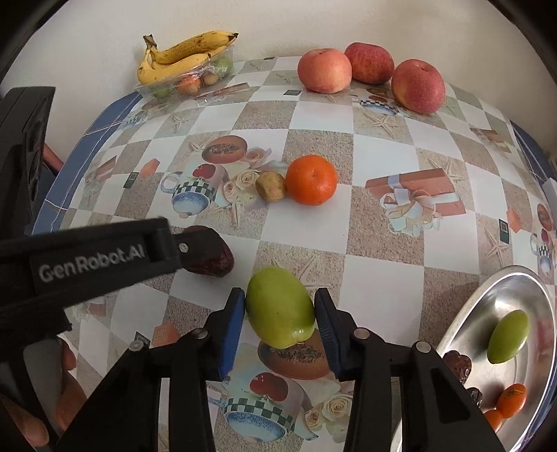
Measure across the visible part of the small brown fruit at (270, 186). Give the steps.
True size ≈ 2.4 cm
Edge pixels: (270, 170), (271, 202)
Apparent size = √((271 − 270)² + (202 − 170)²) = 32 px
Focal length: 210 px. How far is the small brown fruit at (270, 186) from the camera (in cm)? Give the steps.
Depth = focal length × true size / apparent size = 210 × 2.4 / 32 = 15.8 cm
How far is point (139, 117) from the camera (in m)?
0.296
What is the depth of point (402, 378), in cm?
6.2
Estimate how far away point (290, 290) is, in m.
0.113
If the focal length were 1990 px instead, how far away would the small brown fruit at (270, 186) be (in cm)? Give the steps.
Depth = focal length × true size / apparent size = 1990 × 2.4 / 32 = 149.2 cm
